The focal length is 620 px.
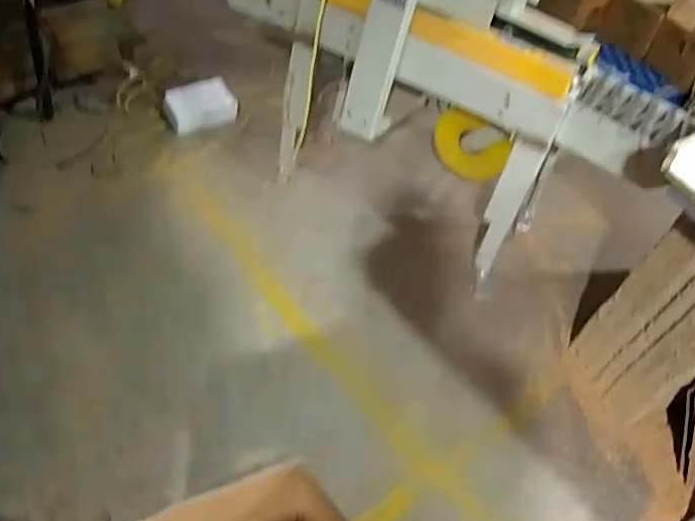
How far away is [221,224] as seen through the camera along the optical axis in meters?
1.92

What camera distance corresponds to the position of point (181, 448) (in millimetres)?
1409

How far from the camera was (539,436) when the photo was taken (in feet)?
4.64

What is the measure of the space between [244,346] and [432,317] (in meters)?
0.51

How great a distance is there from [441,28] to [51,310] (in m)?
1.29

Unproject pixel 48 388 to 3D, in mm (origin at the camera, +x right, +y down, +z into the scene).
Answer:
(-788, 301, 1448)

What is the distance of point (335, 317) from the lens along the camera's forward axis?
167.5cm

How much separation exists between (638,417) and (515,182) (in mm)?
699

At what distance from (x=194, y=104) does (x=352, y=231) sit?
885mm

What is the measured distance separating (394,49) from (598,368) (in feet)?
3.25

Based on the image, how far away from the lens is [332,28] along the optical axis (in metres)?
1.64

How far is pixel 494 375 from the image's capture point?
1.56m

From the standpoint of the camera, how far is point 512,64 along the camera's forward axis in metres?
1.40

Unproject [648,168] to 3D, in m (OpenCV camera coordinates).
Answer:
(0.711, -0.236, 1.352)

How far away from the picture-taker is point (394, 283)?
1.75 meters

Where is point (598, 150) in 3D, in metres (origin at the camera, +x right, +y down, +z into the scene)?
(0.602, -0.281, 1.410)

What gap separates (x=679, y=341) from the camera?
1.30 metres
